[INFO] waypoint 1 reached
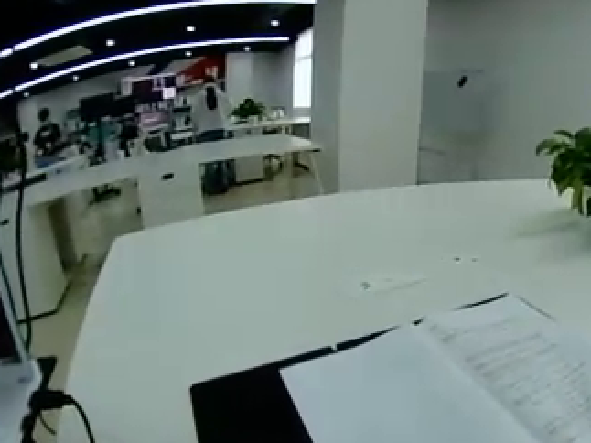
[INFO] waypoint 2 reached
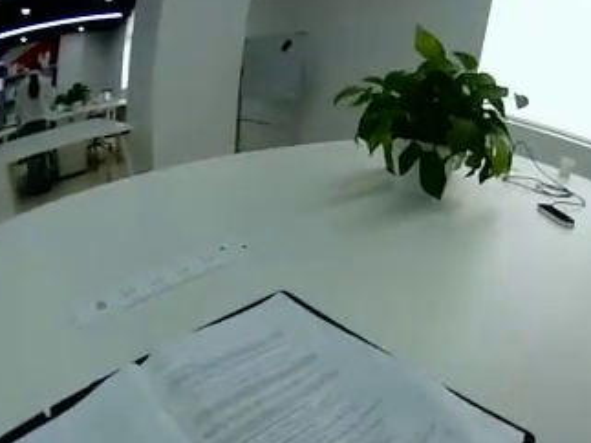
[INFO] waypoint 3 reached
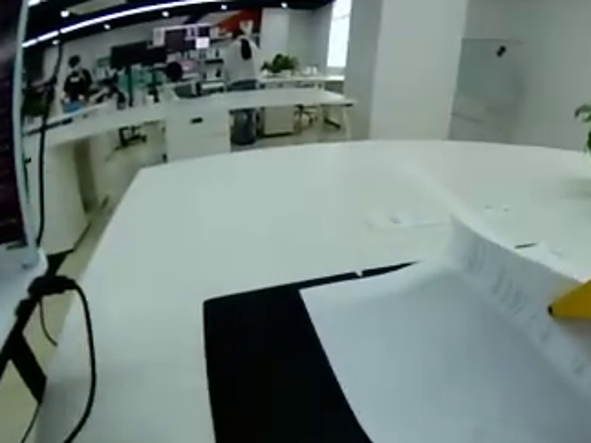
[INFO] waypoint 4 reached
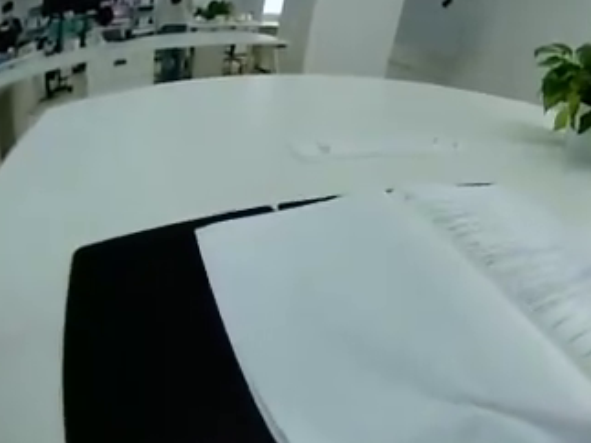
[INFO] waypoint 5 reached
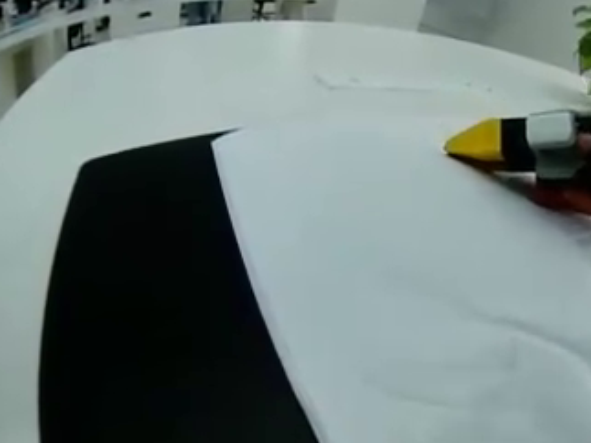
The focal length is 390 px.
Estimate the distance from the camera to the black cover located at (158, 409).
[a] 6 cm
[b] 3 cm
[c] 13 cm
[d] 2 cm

[c]

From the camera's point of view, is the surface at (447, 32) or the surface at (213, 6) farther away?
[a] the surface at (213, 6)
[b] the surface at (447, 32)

[a]

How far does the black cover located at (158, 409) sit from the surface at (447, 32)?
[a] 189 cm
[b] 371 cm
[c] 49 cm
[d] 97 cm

[b]

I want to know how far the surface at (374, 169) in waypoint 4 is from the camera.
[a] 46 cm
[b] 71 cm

[a]

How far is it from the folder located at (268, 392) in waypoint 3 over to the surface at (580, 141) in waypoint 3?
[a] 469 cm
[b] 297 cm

[b]

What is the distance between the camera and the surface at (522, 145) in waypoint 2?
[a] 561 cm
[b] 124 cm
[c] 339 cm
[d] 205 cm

[d]

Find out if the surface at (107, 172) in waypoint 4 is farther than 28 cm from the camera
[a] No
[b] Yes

[b]

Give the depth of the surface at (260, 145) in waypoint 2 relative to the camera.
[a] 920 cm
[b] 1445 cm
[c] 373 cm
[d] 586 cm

[c]

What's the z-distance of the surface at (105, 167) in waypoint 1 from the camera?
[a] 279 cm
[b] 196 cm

[a]

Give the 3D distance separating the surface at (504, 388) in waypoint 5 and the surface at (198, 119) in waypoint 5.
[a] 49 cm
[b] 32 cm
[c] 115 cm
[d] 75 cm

[b]

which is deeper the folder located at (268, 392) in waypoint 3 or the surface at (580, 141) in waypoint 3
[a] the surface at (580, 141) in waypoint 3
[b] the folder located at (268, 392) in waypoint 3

[a]

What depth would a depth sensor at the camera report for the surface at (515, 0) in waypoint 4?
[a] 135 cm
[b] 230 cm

[b]

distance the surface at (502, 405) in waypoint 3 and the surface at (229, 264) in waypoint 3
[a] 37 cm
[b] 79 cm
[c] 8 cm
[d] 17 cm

[a]

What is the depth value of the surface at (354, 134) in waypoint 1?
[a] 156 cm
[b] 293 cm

[b]

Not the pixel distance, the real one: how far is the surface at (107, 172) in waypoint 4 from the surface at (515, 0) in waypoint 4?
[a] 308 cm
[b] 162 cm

[a]

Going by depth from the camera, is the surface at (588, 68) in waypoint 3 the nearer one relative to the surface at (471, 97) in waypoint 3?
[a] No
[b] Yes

[b]

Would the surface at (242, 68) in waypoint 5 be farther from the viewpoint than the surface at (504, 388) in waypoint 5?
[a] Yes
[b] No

[a]

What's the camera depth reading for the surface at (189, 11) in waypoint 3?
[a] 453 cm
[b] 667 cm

[b]

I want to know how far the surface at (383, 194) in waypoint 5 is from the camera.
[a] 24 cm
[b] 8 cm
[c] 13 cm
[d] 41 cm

[a]

